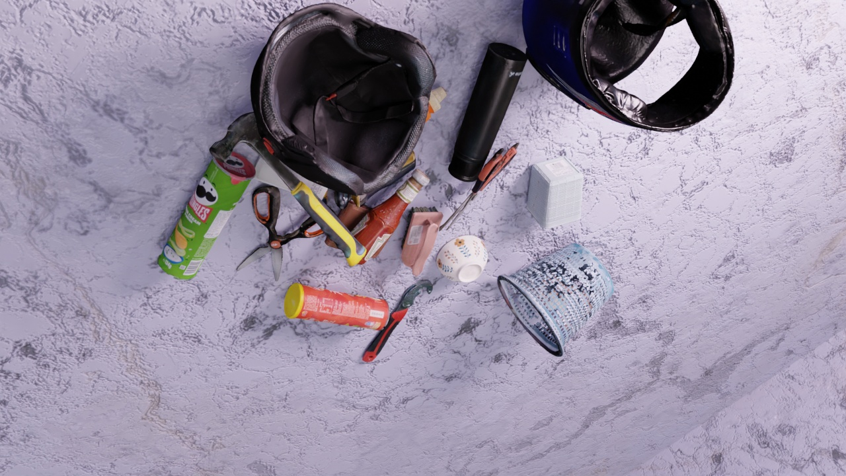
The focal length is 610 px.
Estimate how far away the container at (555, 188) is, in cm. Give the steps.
Edge pixels: (555, 158), (555, 226)
Actual size across the line of sight ≈ 13.9 cm
Size in the image = 226 - 158 = 68 px
Depth = focal length × actual size / size in the image = 610 × 13.9 / 68 = 124.7 cm
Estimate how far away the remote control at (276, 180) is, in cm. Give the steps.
Edge pixels: (254, 167), (325, 195)
Actual size across the line of sight ≈ 12.9 cm
Size in the image = √((325 - 254)² + (195 - 167)²) = 76 px
Depth = focal length × actual size / size in the image = 610 × 12.9 / 76 = 103.5 cm
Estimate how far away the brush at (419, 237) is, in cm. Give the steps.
Edge pixels: (433, 207), (412, 274)
Actual size across the line of sight ≈ 13.9 cm
Size in the image = √((433 - 412)² + (274 - 207)²) = 70 px
Depth = focal length × actual size / size in the image = 610 × 13.9 / 70 = 121.1 cm
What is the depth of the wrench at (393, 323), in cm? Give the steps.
Edge pixels: (429, 280), (362, 359)
Actual size across the line of sight ≈ 23.9 cm
Size in the image = √((429 - 362)² + (359 - 280)²) = 104 px
Depth = focal length × actual size / size in the image = 610 × 23.9 / 104 = 140.2 cm
